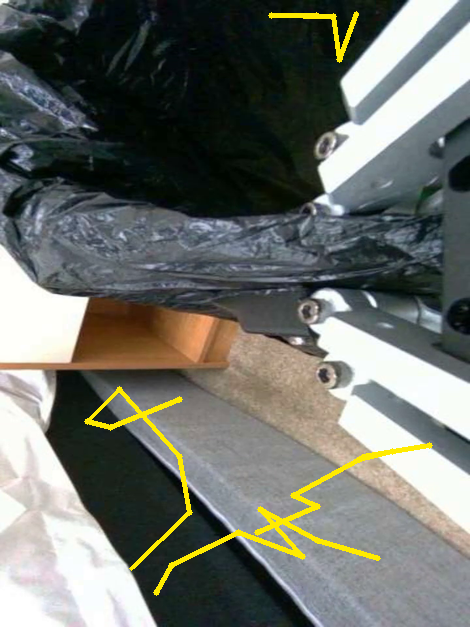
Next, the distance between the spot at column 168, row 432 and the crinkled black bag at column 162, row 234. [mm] approximately 497 mm
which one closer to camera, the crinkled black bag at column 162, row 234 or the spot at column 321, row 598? the crinkled black bag at column 162, row 234
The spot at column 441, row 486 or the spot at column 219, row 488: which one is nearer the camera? the spot at column 441, row 486
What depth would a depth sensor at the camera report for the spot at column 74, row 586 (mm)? approximately 259 mm
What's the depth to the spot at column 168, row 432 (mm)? approximately 539 mm
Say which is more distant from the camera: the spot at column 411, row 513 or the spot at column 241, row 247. the spot at column 411, row 513
